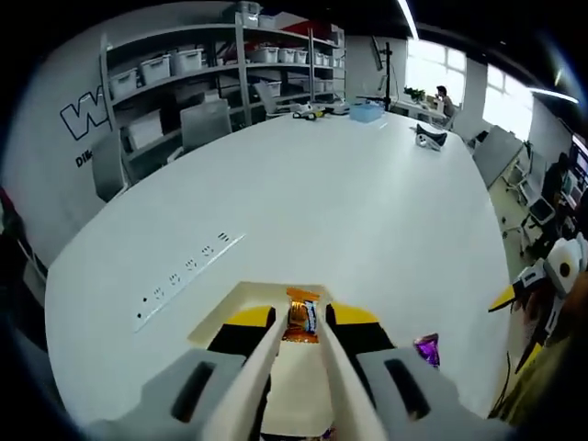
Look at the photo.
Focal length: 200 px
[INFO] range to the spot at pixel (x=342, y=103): 1083 millimeters
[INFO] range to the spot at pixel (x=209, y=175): 555 millimeters
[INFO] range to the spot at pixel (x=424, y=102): 2196 millimeters
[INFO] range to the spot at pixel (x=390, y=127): 951 millimeters
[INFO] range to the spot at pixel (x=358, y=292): 263 millimeters
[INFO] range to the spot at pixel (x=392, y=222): 368 millimeters
